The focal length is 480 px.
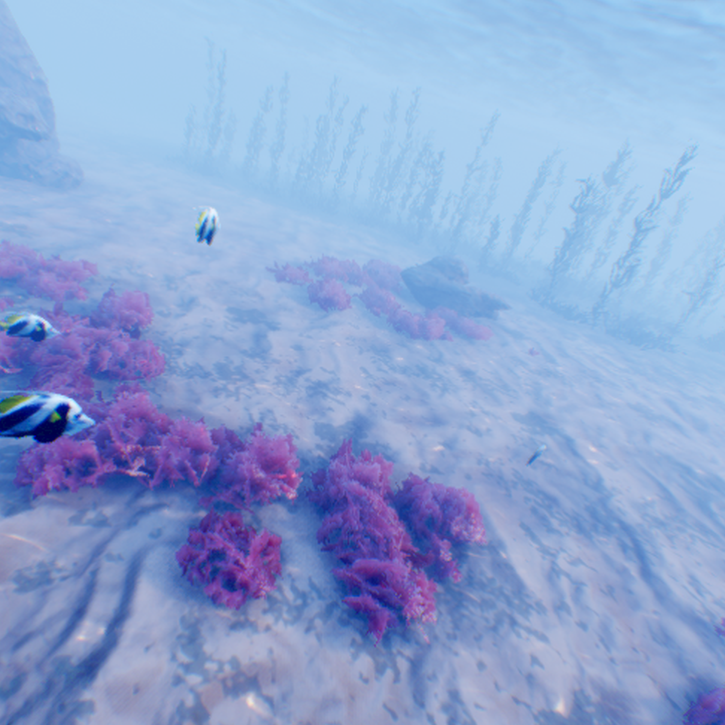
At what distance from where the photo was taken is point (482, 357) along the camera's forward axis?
584 inches

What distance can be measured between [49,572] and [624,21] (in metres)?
29.2

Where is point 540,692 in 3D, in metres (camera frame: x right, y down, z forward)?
(1.93, 3.60, 5.16)

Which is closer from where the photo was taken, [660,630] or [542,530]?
[660,630]

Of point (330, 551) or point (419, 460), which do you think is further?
point (419, 460)

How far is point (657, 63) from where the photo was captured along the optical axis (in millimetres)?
26671

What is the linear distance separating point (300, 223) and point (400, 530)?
2308cm

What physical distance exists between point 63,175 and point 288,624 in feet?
68.4

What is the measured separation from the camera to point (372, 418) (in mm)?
9508

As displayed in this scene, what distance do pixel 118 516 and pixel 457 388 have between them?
8448 millimetres

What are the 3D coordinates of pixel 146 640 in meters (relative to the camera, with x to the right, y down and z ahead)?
(-2.07, 2.67, 4.44)

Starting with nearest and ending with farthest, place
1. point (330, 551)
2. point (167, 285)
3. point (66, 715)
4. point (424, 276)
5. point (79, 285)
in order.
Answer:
point (66, 715), point (330, 551), point (79, 285), point (167, 285), point (424, 276)

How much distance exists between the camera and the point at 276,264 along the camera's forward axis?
53.5ft

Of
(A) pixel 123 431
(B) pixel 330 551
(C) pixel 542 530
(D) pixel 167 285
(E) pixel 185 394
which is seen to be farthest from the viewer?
(D) pixel 167 285

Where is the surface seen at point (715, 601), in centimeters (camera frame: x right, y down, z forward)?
(543, 371, 745)

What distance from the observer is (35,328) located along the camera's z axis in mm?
6402

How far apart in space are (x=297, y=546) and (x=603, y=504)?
6.17m

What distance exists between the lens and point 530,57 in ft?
107

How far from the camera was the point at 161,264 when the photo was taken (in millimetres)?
14158

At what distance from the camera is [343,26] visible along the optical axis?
39.5m

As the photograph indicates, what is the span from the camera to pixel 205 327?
11.1 metres

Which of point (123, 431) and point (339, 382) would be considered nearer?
point (123, 431)

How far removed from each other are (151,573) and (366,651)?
2470 mm
